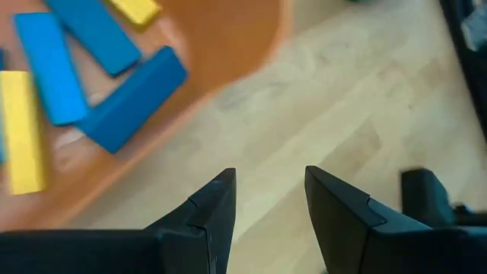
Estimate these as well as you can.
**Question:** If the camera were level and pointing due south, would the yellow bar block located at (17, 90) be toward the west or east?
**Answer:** east

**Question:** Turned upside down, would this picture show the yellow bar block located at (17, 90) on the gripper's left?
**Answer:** no

